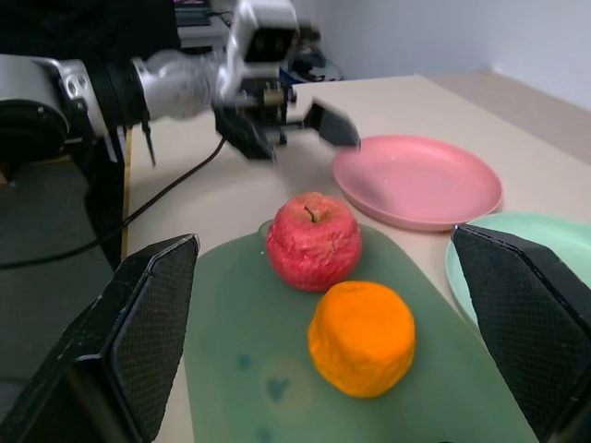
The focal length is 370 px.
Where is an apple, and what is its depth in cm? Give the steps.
Location: (315, 234)
Edges: (273, 266), (354, 216)
Apparent size = √((354 − 273)² + (266 − 216)²) = 95 px
Actual size ≈ 7.5 cm
Depth = focal length × actual size / apparent size = 370 × 7.5 / 95 = 29.2 cm
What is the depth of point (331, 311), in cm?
23.2
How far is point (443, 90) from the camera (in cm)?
74.5
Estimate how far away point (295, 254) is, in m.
0.28
